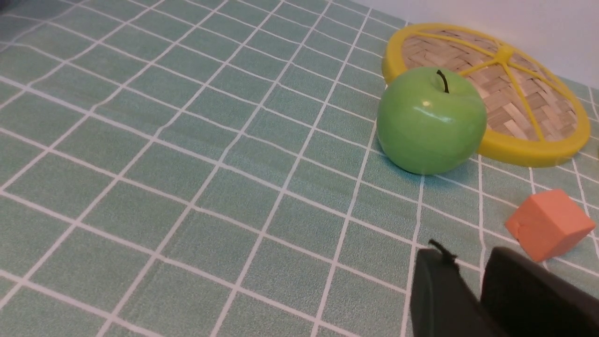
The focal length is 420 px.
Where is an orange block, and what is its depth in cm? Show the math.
Position in the image: (548, 223)
Endpoints: (522, 248), (573, 201)
Apparent size = √((573 − 522)² + (248 − 201)²) = 69 px
Real size ≈ 4.8 cm
Depth = focal length × real size ÷ apparent size = 420 × 4.8 ÷ 69 = 29.2 cm
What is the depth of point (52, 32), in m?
0.338
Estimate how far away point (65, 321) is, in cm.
19.5
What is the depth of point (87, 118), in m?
0.285
